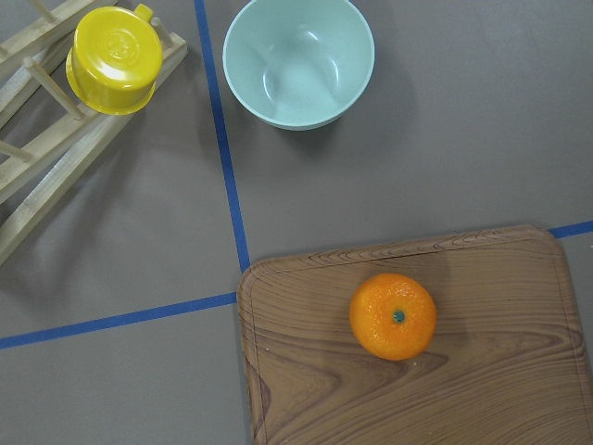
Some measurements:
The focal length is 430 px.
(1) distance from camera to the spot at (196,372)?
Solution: 39.4cm
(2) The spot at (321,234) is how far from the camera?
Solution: 41.0cm
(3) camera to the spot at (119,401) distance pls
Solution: 39.3cm
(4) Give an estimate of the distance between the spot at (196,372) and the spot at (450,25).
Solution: 42.1cm
